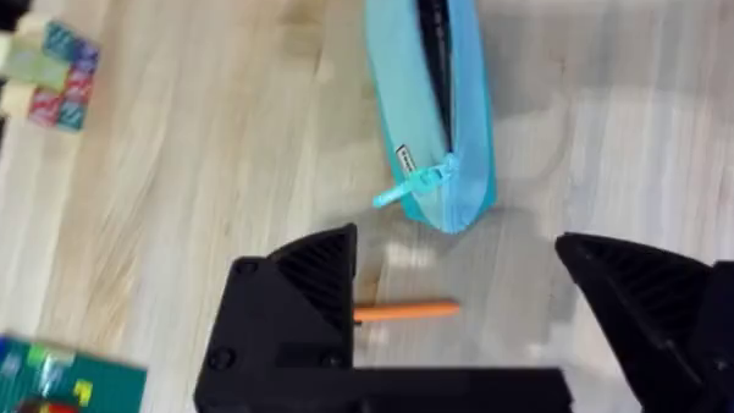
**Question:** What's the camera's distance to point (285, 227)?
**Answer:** 15.7 inches.

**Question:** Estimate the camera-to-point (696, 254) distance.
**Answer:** 13.8 inches.

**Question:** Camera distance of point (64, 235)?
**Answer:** 16.8 inches.

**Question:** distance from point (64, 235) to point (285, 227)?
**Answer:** 8.8 inches.

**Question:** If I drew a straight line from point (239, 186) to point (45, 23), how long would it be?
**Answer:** 8.9 inches.

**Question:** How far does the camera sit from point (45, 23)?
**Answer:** 15.7 inches.

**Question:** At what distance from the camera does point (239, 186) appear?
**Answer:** 16.1 inches.

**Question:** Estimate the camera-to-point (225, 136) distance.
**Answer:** 16.5 inches.

